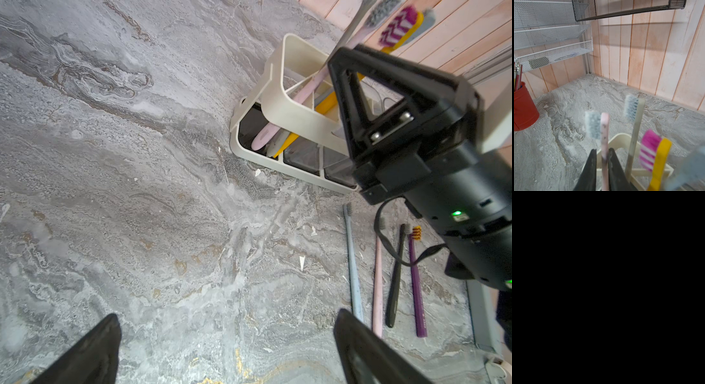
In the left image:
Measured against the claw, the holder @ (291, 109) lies right.
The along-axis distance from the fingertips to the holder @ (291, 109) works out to 6 in.
